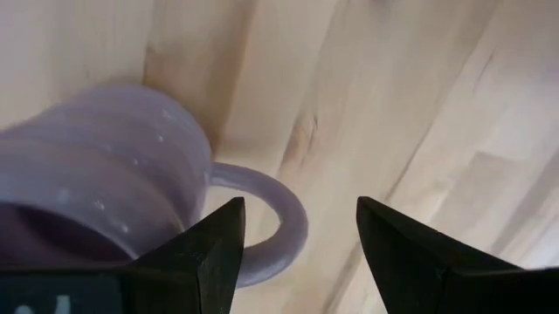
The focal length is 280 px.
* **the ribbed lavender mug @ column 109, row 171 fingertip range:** 7.0 cm
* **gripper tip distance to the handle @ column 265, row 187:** 5.6 cm
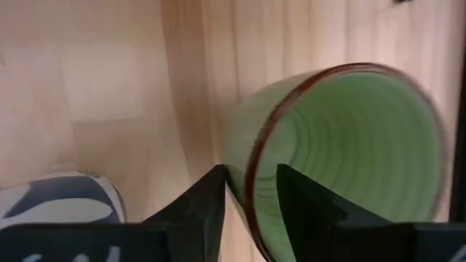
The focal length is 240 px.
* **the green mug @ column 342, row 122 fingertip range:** 6.1 cm
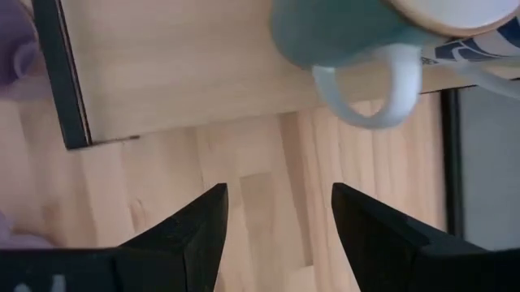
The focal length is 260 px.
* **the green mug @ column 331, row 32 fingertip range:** 8.7 cm
